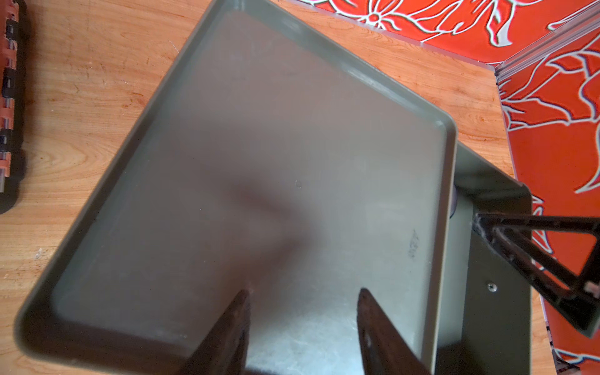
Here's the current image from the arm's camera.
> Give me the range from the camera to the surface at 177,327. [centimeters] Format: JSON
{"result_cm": 9.8}
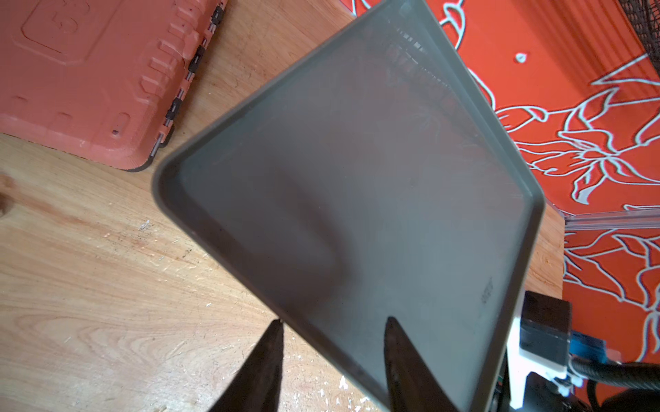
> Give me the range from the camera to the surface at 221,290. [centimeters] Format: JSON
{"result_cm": 26.9}
